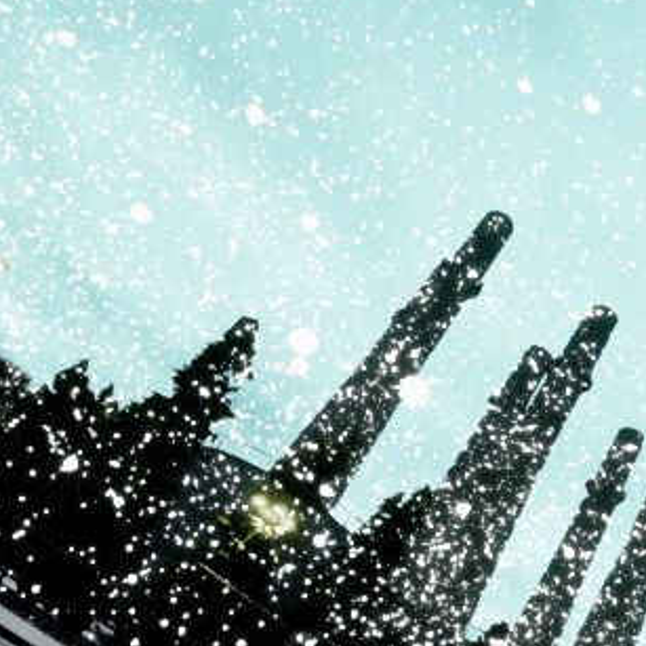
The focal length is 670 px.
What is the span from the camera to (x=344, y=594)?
3505 centimetres

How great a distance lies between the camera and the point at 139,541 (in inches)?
1060

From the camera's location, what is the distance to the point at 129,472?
3774 cm

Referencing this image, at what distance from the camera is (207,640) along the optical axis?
2644cm

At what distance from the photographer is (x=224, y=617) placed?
2697cm

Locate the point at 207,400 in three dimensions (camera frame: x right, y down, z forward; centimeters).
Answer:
(-673, 516, 4136)

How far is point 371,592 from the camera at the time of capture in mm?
34567

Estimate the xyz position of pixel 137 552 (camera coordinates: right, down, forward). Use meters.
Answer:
(-7.30, 9.44, 26.82)

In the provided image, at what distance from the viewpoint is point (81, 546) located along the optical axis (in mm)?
25698

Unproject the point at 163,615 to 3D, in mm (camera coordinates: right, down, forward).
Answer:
(-6278, 11852, 26113)

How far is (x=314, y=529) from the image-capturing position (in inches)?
1591

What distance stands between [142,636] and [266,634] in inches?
195

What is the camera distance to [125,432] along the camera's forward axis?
4031cm
